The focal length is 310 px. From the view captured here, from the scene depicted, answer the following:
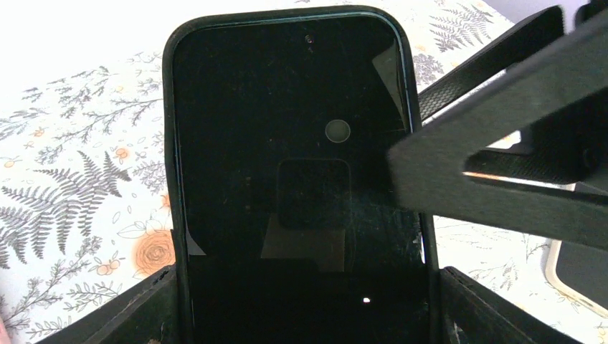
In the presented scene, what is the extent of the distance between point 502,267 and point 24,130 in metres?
0.531

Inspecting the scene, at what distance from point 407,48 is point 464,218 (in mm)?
53

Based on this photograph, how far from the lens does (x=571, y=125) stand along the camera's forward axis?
0.111 metres

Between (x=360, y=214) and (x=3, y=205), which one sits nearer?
(x=360, y=214)

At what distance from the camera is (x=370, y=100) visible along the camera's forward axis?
93 mm

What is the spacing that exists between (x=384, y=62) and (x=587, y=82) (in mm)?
49

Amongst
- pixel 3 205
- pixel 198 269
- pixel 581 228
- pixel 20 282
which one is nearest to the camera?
pixel 581 228

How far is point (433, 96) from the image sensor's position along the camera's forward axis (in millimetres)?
115

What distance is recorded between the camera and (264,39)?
0.308 feet

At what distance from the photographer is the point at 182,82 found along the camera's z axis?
0.092 meters

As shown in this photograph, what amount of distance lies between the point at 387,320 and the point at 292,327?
0.090ft

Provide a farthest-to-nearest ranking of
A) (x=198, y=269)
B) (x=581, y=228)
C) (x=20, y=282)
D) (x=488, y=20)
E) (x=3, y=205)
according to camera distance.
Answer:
(x=488, y=20) → (x=3, y=205) → (x=20, y=282) → (x=198, y=269) → (x=581, y=228)

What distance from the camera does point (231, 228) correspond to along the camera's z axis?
0.299 feet

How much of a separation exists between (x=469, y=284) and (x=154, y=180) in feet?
1.043

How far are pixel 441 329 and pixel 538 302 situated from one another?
29.9 centimetres

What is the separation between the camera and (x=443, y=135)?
0.071m

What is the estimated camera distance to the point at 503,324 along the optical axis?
60mm

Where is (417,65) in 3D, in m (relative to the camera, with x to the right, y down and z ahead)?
(0.163, -0.153, 0.449)

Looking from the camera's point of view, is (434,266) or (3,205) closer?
(434,266)

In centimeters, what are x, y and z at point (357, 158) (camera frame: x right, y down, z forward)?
(1.5, -0.4, 9.2)

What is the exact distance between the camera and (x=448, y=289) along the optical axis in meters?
0.082

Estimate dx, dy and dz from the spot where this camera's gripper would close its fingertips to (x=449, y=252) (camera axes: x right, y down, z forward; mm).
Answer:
(147, 49, 222)

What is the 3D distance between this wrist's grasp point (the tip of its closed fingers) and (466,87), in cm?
8.9

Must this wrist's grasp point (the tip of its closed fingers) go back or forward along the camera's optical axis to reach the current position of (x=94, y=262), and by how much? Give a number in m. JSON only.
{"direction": "forward", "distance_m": 0.184}

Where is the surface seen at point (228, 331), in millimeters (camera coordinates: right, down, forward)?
(-22, 46, 89)

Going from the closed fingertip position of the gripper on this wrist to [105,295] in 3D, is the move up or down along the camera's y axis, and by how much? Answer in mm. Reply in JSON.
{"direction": "down", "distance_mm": 74}

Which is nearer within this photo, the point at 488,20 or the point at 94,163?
the point at 94,163
